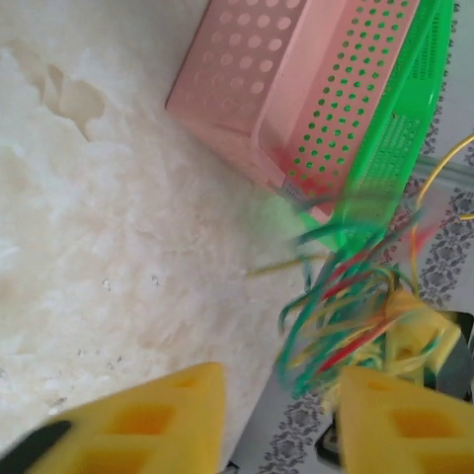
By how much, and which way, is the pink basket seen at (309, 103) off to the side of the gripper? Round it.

3 cm right

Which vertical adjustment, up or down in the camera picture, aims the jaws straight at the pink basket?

up

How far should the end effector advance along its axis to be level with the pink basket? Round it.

40 cm

